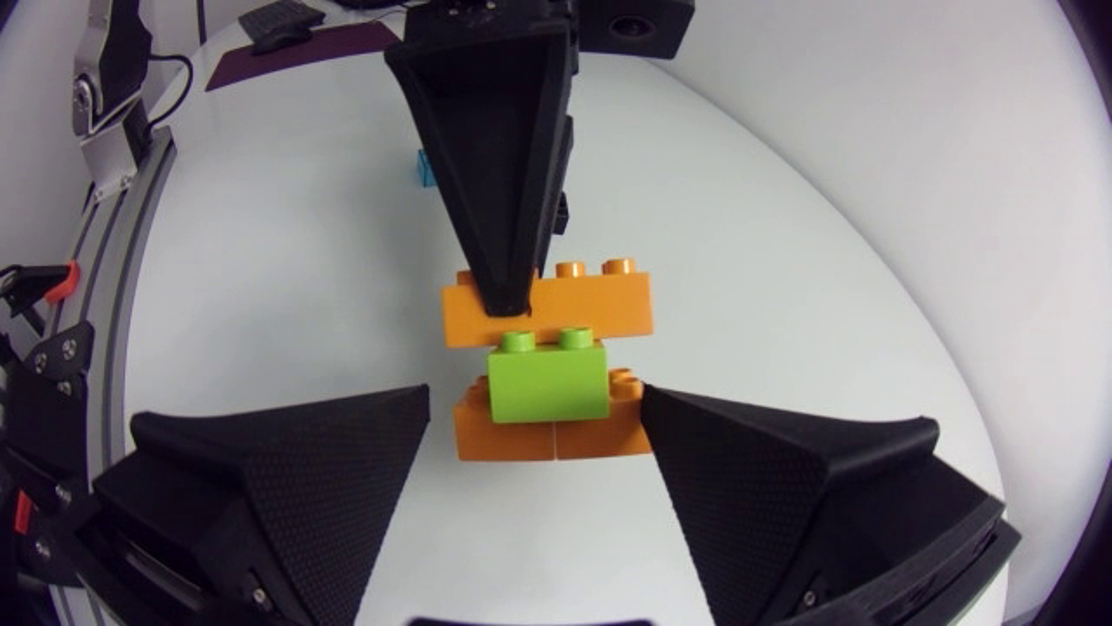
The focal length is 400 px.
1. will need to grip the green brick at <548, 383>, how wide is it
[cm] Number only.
2.1
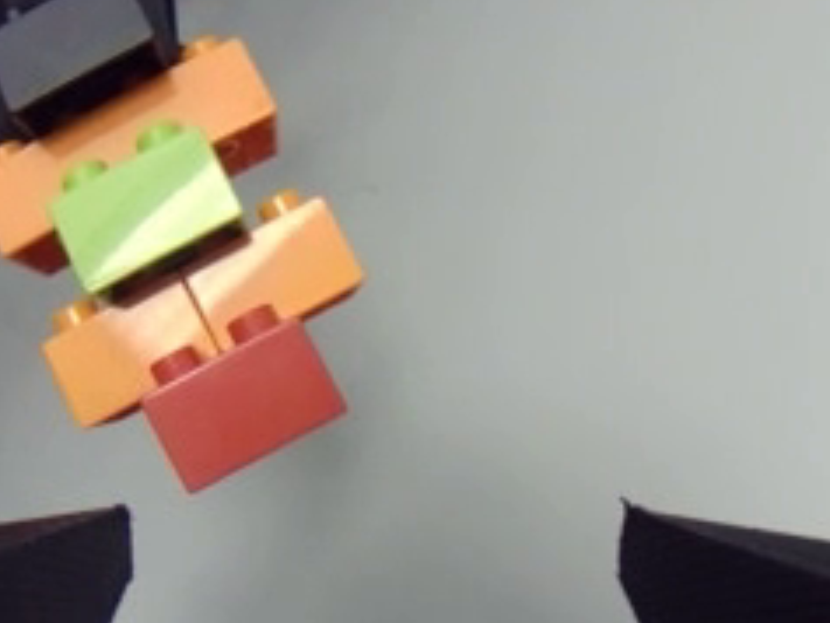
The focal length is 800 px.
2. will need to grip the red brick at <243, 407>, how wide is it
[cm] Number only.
1.9
